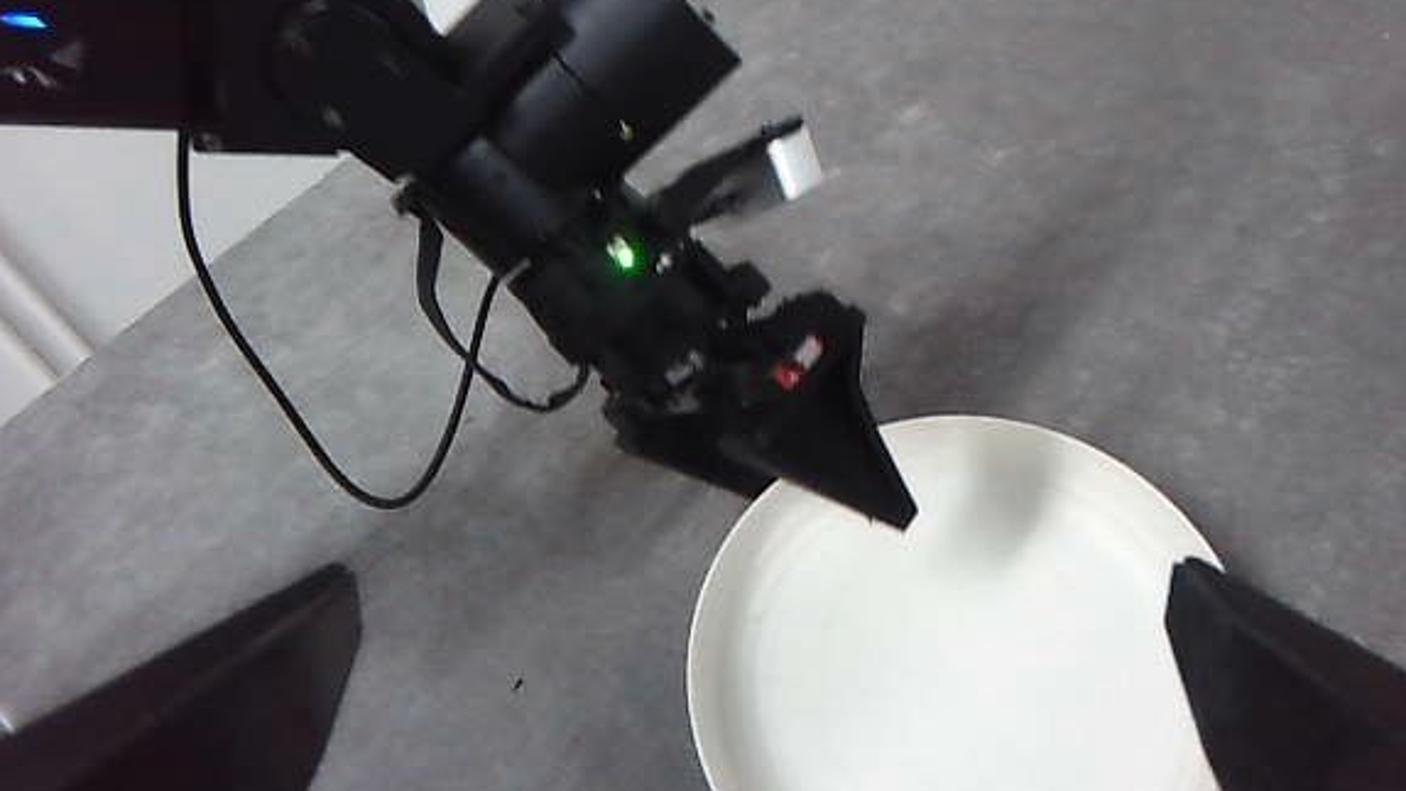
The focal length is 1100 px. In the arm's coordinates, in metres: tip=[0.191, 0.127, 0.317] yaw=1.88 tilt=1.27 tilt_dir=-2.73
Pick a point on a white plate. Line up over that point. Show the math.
White plate: at (961, 704)
Spot straight below the gripper: below the picture
Gap right in the picture: about -0.011 m
Gap up in the picture: about 0.158 m
Picture right, in the arm's axes = (cos(yaw), sin(yaw)) = (cos(1.88), sin(1.88)) = (-0.304, 0.953)
Picture up, in the arm's axes = (-sin(yaw), cos(yaw)) = (-0.953, -0.304)
Move = gap right * picture right + gap up * picture up = -0.011 * (-0.304, 0.953) + 0.158 * (-0.953, -0.304) = (-0.147, -0.059) m
New position = tip + move = (0.191, 0.127) + (-0.147, -0.059) = (0.044, 0.068) m
Length of the move = sqrt((-0.147)^2 + (-0.059)^2) = 0.158 m
Lined up to begin with (within 0.02 m)? 0.158 >= 0.02, so no
